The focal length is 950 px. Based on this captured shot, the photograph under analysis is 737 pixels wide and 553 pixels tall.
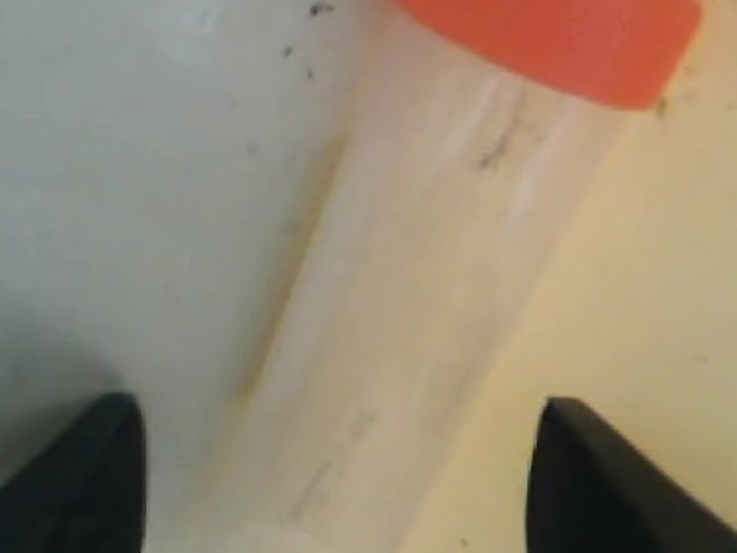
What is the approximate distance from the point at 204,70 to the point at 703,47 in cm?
5.9

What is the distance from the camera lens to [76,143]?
99 millimetres

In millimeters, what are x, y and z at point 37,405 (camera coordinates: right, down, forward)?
(-39, 15, 114)

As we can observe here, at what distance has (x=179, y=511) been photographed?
5.45 inches

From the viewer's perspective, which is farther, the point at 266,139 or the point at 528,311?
the point at 528,311

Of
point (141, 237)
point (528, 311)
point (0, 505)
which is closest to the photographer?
point (0, 505)

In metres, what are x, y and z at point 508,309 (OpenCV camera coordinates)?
(0.020, 0.005, 0.139)

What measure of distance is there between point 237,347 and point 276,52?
4.1 centimetres

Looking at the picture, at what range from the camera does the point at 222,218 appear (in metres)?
0.115

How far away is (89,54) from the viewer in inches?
3.71

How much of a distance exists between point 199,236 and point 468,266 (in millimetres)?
42

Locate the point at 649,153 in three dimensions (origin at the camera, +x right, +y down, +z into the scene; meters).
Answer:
(0.036, -0.016, 0.122)

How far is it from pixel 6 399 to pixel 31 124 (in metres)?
0.035

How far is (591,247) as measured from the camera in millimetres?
129

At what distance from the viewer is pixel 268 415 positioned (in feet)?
0.452

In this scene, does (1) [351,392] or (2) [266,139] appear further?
(1) [351,392]

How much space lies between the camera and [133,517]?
0.360 ft

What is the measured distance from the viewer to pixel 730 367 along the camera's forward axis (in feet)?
0.378

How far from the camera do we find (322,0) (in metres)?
0.106

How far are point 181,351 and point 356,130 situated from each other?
0.036 metres

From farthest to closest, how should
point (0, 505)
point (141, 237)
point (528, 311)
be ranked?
point (528, 311), point (141, 237), point (0, 505)

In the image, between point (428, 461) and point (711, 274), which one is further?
point (428, 461)
